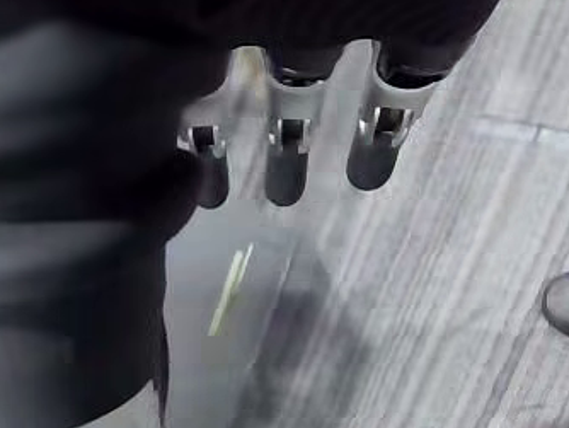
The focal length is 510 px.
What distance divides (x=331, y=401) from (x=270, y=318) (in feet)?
0.42

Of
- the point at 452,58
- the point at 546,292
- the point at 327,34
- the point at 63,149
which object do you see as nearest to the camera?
the point at 63,149

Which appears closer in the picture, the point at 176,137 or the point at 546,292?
the point at 176,137

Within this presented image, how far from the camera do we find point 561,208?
0.57m

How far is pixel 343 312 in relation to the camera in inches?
24.29

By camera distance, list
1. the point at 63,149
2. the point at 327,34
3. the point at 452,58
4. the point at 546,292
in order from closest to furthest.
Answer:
the point at 63,149 < the point at 327,34 < the point at 452,58 < the point at 546,292

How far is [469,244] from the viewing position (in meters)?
0.59

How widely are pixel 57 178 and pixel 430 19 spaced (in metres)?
0.07

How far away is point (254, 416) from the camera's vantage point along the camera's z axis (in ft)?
2.05

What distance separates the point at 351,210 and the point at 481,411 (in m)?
0.27

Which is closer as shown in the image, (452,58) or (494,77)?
(452,58)

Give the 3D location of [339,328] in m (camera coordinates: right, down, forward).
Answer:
(0.068, 0.137, 0.614)

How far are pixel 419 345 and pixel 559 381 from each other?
0.435 ft

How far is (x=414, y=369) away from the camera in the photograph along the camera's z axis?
57.2cm

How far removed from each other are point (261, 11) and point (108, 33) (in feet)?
0.10

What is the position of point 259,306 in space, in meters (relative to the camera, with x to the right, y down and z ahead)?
(-0.029, 0.116, 0.637)

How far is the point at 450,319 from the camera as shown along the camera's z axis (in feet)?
1.88

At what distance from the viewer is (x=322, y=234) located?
0.65m

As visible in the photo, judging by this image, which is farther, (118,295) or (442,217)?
(442,217)

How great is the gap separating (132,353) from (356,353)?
567 millimetres

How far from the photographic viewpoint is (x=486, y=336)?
55.7 cm

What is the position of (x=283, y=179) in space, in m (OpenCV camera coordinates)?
(0.000, -0.011, 0.185)

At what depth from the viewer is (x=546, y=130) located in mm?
593
